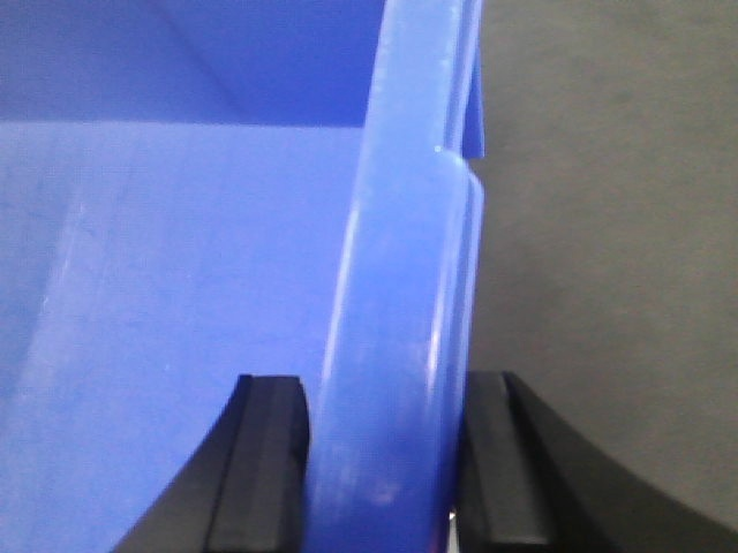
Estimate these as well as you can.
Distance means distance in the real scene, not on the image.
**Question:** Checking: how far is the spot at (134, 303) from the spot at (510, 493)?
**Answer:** 25.8 cm

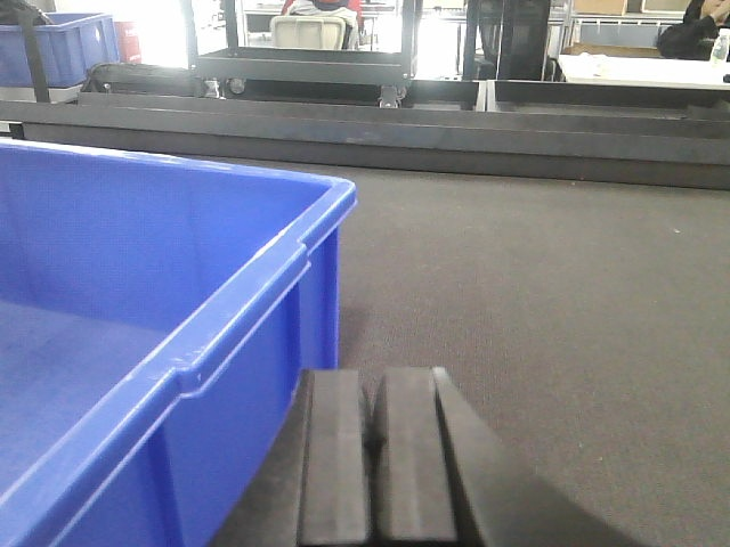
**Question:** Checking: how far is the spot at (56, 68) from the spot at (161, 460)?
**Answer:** 164.3 cm

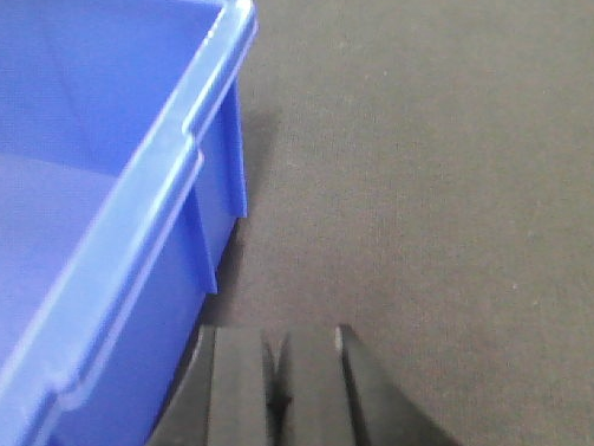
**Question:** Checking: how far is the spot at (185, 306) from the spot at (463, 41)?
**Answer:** 39.1 cm

